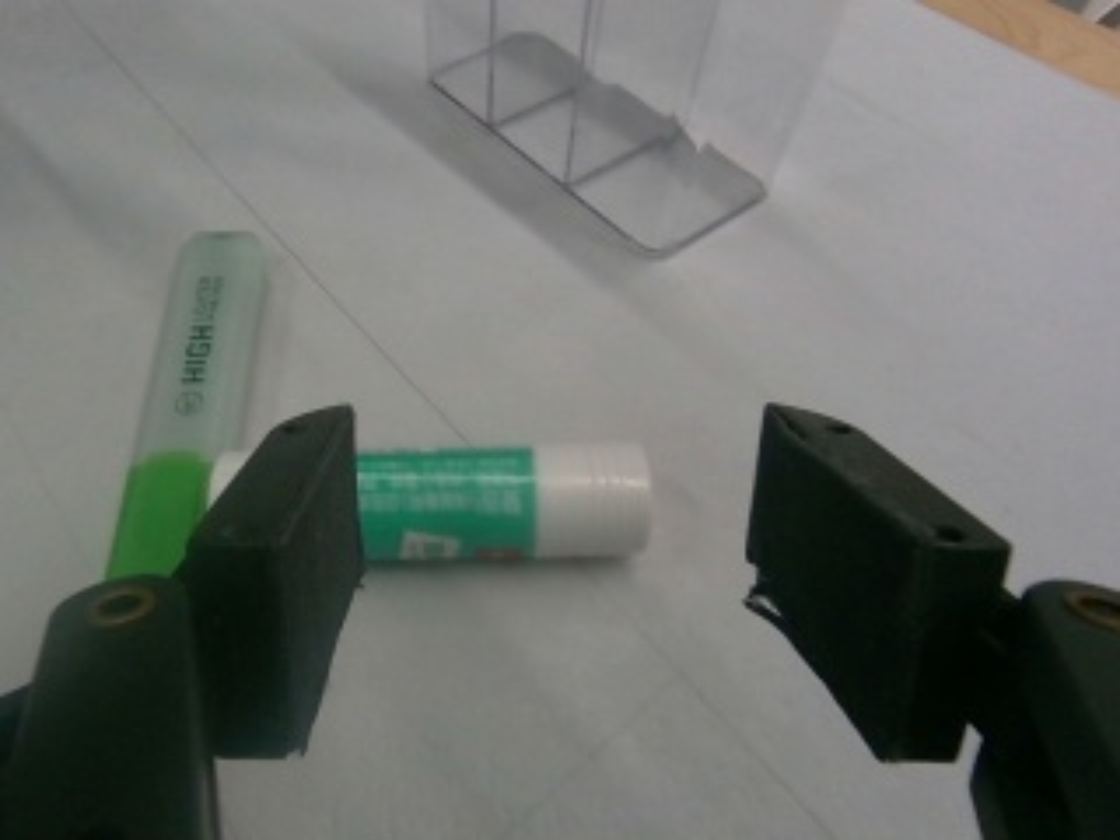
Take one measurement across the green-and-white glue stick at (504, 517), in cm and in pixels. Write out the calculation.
Actual size ≈ 2.3 cm
Opposite edges: (503, 450), (505, 555)
Size in the image = √((505 - 503)² + (555 - 450)²) = 105 px
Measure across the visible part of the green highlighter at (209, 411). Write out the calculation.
Actual size ≈ 2.6 cm
Opposite edges: (144, 396), (246, 420)
Size in the image = √((246 - 144)² + (420 - 396)²) = 105 px
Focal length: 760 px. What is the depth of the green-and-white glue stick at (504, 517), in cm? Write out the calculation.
Distance from the camera = focal length × actual size / size in the image = 760 × 2.3 / 105 = 16.6 cm
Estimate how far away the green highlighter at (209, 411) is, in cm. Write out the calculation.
Distance from the camera = focal length × actual size / size in the image = 760 × 2.6 / 105 = 18.8 cm
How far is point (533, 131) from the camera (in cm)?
25.3
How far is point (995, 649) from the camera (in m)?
0.067
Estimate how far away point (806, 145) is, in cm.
27.6
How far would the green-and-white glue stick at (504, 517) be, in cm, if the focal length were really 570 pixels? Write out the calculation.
Distance from the camera = focal length × actual size / size in the image = 570 × 2.3 / 105 = 12.5 cm
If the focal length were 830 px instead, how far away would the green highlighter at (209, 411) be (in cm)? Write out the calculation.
Distance from the camera = focal length × actual size / size in the image = 830 × 2.6 / 105 = 20.6 cm
